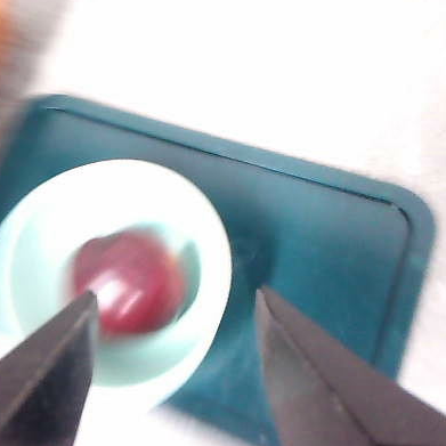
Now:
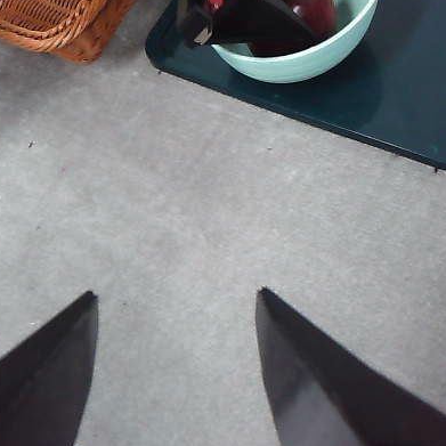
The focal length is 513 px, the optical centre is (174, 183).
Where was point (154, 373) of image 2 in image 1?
out of view
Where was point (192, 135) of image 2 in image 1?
hidden
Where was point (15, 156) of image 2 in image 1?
out of view
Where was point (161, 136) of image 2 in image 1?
out of view
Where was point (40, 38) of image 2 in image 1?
out of view
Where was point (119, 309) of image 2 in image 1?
out of view
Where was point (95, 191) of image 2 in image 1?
out of view
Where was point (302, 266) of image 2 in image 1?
out of view
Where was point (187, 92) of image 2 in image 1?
hidden
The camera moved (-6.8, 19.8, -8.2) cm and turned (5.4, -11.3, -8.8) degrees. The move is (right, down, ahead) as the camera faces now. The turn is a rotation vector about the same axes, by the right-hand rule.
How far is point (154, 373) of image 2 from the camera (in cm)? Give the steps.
In image 1: out of view, so can't triangulate
Estimated depth ~ 31.5 cm
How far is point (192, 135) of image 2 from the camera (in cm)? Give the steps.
In image 1: hidden, so can't triangulate
Estimated depth ~ 38.1 cm
